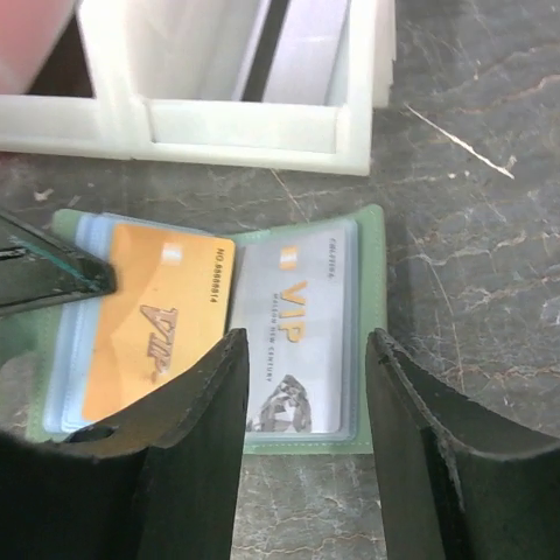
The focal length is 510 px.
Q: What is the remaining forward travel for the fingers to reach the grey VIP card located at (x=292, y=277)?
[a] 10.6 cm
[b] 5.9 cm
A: [b] 5.9 cm
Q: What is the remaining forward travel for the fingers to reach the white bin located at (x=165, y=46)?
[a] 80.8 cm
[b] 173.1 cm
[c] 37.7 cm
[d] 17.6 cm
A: [d] 17.6 cm
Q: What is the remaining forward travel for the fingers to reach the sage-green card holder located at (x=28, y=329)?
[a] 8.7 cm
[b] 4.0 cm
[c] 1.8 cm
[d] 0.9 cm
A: [b] 4.0 cm
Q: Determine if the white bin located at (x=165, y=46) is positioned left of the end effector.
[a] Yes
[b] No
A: [a] Yes
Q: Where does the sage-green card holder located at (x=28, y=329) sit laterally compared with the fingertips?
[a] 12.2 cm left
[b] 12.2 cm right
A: [a] 12.2 cm left
